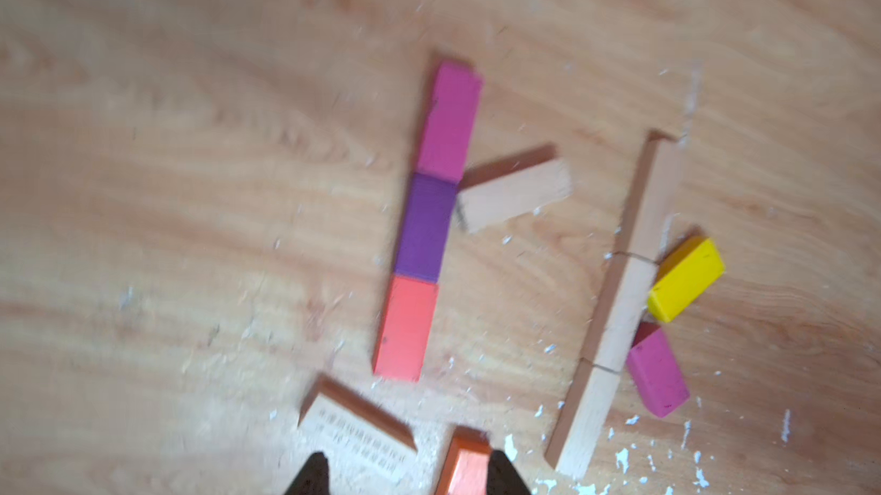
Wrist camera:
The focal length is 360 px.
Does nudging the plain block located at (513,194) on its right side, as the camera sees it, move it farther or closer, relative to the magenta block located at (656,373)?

Farther.

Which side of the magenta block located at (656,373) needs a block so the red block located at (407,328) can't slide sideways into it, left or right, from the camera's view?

Left.

